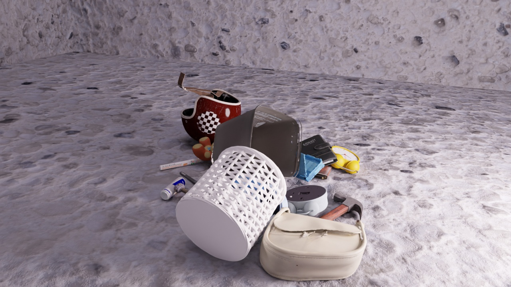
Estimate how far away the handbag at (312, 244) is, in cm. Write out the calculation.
Edges: (260, 244), (366, 244)
True span ≈ 23.2 cm
Span in pixels = 366 - 260 = 106 px
Focal length ≈ 370 px
Depth = focal length * true span / span in pixels = 370 * 23.2 / 106 = 81.0 cm
